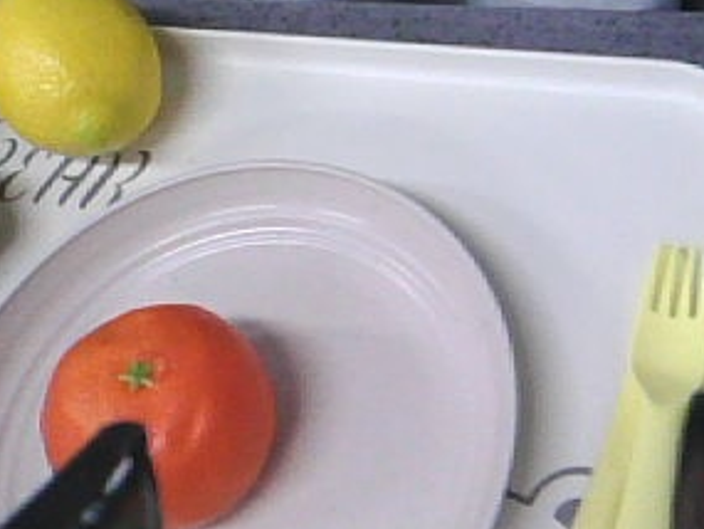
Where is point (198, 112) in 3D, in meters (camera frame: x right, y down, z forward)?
(-0.062, -0.062, 0.494)

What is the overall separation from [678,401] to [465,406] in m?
0.07

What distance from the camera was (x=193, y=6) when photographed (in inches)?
20.67

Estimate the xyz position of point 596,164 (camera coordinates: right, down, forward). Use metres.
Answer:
(0.089, -0.036, 0.437)

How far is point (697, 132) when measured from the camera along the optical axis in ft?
1.42

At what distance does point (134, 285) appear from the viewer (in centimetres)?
46.0

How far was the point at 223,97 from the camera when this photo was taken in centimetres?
49.5

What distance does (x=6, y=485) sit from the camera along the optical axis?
428 millimetres

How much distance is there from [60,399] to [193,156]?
0.14m

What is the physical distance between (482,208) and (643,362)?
0.09 m

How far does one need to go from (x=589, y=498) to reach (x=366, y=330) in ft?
0.32

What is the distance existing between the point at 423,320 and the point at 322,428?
50 mm

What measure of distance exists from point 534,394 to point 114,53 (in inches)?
7.77

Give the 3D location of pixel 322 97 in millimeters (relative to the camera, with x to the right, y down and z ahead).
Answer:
(-12, -67, 483)

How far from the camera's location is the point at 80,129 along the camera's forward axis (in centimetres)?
45.4

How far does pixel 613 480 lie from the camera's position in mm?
375

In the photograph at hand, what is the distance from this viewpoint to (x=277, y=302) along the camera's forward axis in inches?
17.40

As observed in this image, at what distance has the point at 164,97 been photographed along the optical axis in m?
0.50
